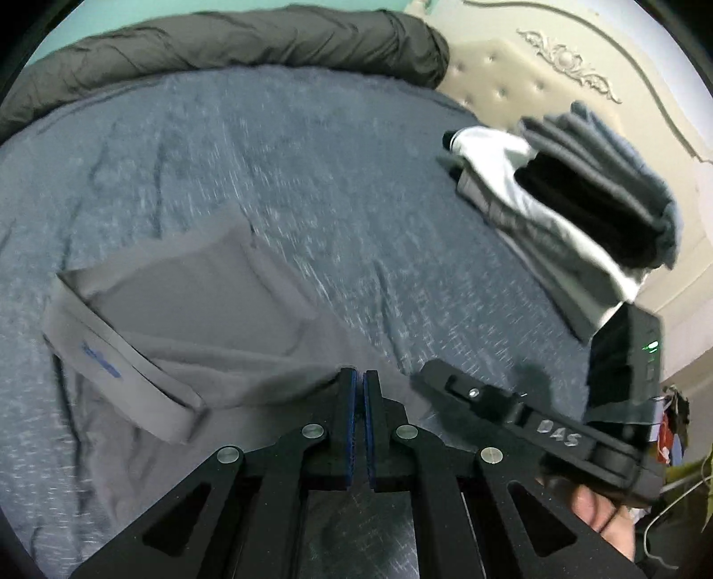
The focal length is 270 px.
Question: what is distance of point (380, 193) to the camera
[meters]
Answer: About 0.320 meters.

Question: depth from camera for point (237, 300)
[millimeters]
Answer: About 189 millimeters.

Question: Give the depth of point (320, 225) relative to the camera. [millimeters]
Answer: About 259 millimeters.

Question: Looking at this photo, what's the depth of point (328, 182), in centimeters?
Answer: About 29.8 centimeters.

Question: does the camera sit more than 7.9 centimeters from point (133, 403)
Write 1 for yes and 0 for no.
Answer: 1

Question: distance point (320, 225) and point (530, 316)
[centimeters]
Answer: About 26.3 centimeters.

